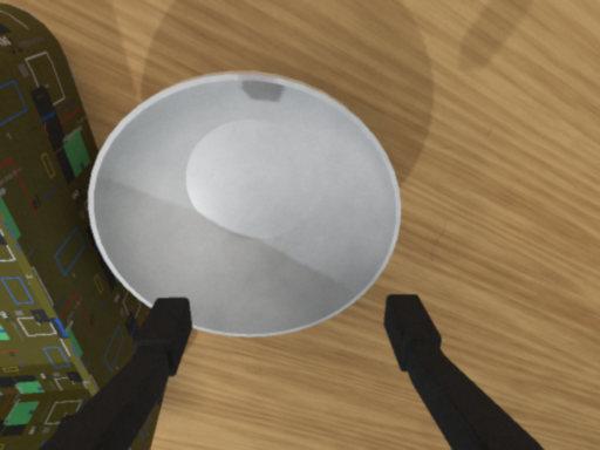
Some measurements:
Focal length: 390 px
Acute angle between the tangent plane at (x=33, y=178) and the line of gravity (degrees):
0
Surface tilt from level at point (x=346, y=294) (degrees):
84
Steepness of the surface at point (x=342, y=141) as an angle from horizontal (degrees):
50
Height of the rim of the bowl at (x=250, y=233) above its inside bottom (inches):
1.6
